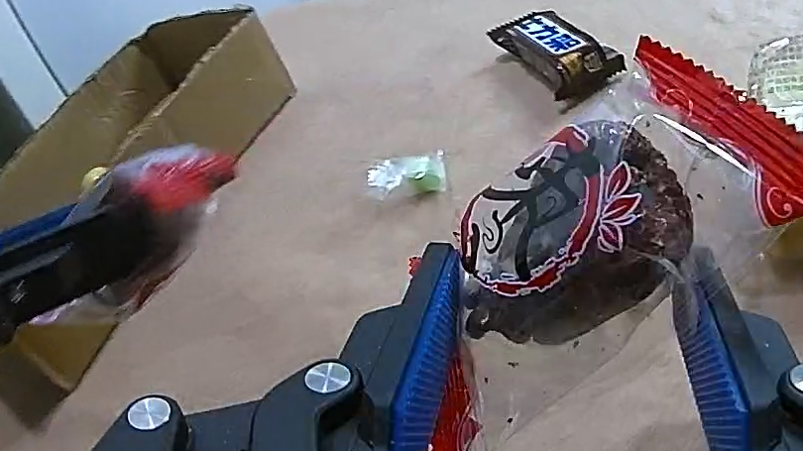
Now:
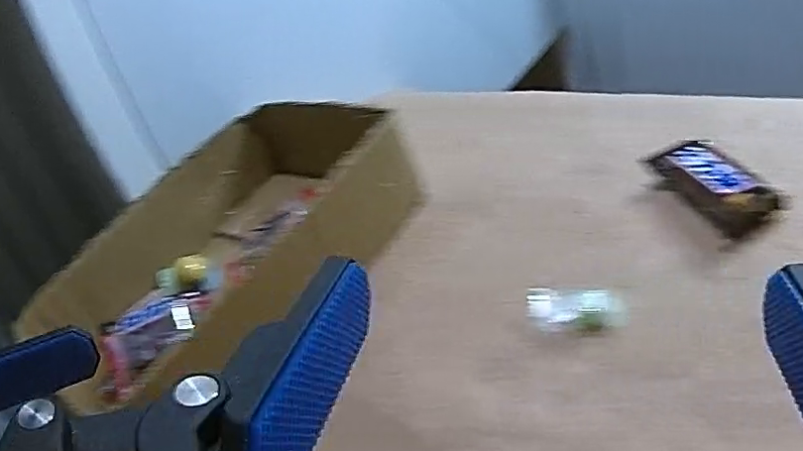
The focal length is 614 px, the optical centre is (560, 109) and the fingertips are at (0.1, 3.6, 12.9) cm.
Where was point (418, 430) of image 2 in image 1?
[254, 303]
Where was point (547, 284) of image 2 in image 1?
[385, 157]
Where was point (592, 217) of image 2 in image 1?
[435, 93]
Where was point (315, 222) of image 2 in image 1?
[172, 118]
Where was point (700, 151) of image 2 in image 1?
[543, 19]
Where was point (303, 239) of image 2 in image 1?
[162, 134]
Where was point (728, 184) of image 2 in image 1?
[564, 46]
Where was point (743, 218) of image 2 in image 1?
[578, 79]
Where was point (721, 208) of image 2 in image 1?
[556, 71]
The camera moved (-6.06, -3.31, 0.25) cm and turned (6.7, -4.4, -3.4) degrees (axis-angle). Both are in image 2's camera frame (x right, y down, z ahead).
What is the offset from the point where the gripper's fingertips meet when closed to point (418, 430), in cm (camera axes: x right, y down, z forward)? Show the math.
Match in image 1: (254, 303)
Lens distortion: too large to triangulate
Estimated depth ≈ 23.5 cm
Right of the camera ≈ -6.1 cm
Down from the camera ≈ 13.9 cm
Offset = (right, down, depth) - fingertips = (-6.1, 13.9, 23.5) - (0.1, 3.6, 12.9) = (-6.2, 10.3, 10.6) cm
Would closing now pinch that exact spot? no
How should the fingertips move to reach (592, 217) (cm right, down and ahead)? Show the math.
Match in image 1: (435, 93)
Lens distortion: small
Without the rotation = (435, 93) rotated by (-6.7, 4.4, 3.4) degrees = (482, 159)
Shift in x = 482 - 592 = -110 px
Pixels from centre = 482 - 560 = -78 px
Depth = (focal length × move right - pixels from centre × move ahead) / shift = (614 × (-6.06) - (-78) × 0.25) / (-110) = (-3720.84 - (-19.5)) / (-110) = -3701.34 / (-110) = 33.6 cm
Right of the camera = (x - centre x) × depth / focal length = (592 - 560) × 33.6 / 614 = 1.8 cm
Down from the camera = (y - centre y) × depth / focal length = (217 - 109) × 33.6 / 614 = 5.9 cm
Offset = (right, down, depth) - fingertips = (1.8, 5.9, 33.6) - (0.1, 3.6, 12.9) = (1.7, 2.3, 20.7) cm
Would closing now pinch that exact spot? no
